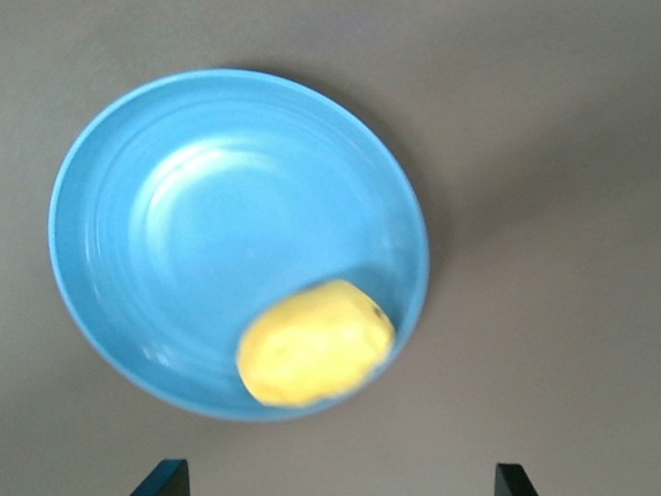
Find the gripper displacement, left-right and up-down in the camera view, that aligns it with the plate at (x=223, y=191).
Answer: 0.075 m left and 0.096 m up, then it's aligned.
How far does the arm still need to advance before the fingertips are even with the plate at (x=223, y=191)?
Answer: Roughly 0.136 m.
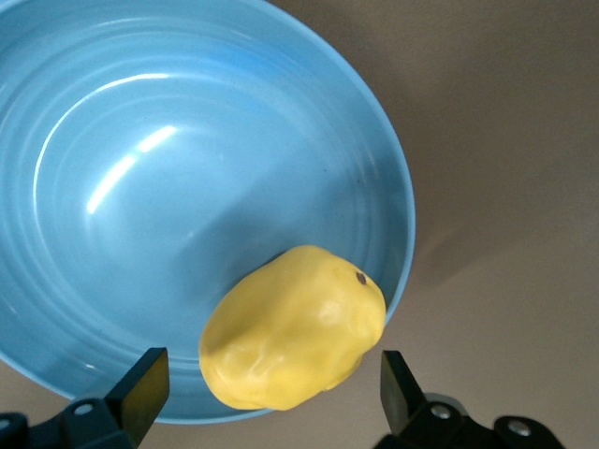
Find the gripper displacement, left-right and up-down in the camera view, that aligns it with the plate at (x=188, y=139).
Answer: 0.038 m left and 0.097 m up, then it's aligned.
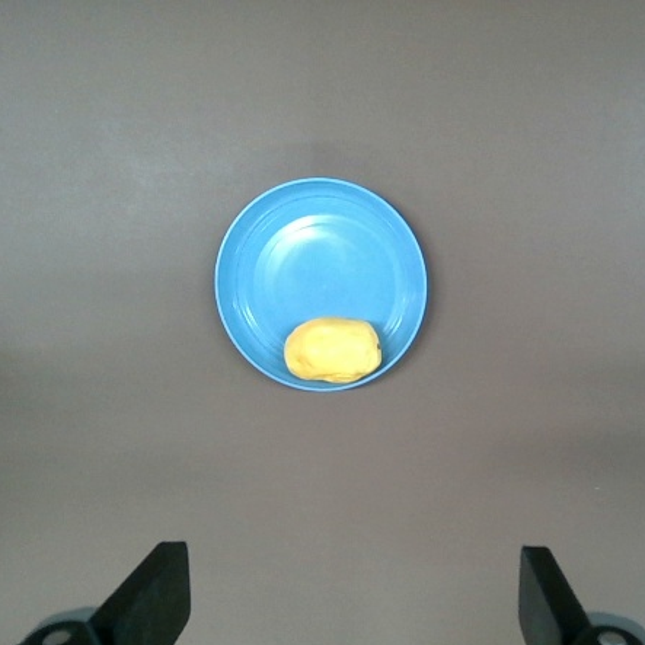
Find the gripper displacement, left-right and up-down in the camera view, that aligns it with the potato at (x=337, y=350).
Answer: 0.040 m left and 0.020 m up, then it's aligned.
